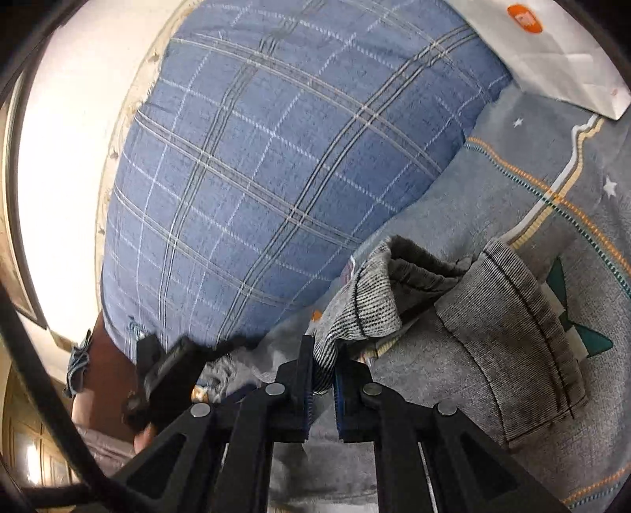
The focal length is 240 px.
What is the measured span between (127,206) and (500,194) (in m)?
0.460

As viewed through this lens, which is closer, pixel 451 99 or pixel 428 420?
pixel 428 420

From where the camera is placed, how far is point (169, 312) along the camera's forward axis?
0.430m

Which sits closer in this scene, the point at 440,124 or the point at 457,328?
the point at 457,328

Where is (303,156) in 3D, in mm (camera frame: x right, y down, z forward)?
(-19, -144, 262)

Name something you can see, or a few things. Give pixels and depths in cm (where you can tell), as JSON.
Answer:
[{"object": "orange logo", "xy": [525, 19]}, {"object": "grey patterned bedsheet", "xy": [551, 166]}, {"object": "pants", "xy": [366, 300]}, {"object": "blue plaid quilt", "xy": [256, 178], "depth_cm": 27.4}, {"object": "white wall", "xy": [67, 158]}]

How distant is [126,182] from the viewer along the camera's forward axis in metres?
0.246

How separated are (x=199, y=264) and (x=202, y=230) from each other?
6.5cm

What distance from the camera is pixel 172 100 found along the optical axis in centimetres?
20.1

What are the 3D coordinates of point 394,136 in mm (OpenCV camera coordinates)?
(91, -171, 249)

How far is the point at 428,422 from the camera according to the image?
6.4 cm

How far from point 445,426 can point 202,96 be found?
351 mm

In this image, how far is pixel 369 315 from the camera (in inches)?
3.64

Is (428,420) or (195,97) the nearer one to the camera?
(428,420)

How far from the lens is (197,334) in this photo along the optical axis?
0.453m

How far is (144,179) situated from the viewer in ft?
0.816

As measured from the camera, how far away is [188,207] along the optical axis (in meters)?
0.287

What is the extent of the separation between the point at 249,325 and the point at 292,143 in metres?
0.312
